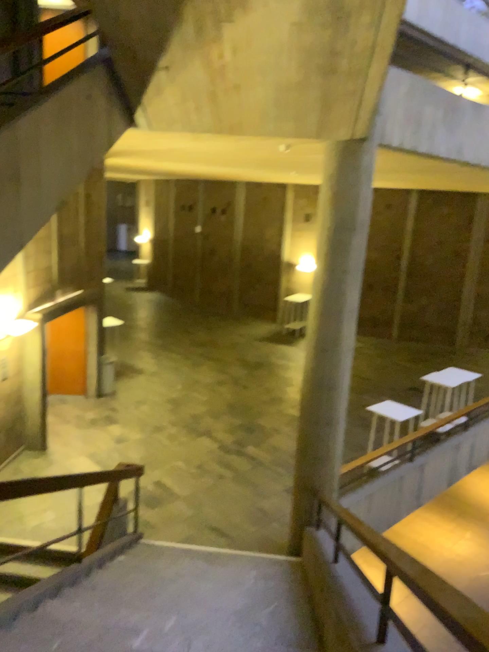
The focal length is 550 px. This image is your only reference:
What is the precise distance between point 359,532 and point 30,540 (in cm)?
240

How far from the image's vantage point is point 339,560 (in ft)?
11.7

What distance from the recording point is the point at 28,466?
165 inches

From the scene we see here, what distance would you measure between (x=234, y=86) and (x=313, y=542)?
154 inches

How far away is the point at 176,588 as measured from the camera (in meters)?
4.26

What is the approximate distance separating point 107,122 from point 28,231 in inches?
64.0

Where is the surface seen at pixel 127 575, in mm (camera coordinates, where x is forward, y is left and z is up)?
(4352, 926, -2046)

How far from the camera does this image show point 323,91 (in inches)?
184

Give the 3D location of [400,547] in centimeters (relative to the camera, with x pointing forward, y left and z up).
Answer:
(210, -60, -88)

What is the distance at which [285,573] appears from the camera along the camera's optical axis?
193 inches

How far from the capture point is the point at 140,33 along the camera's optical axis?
166 inches

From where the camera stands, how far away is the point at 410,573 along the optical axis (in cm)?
182

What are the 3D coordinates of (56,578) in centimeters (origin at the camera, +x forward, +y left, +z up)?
(388, 133, -184)

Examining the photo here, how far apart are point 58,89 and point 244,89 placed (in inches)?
65.2

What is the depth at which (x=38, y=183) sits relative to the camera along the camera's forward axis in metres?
3.71

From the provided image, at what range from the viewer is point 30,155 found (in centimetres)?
357
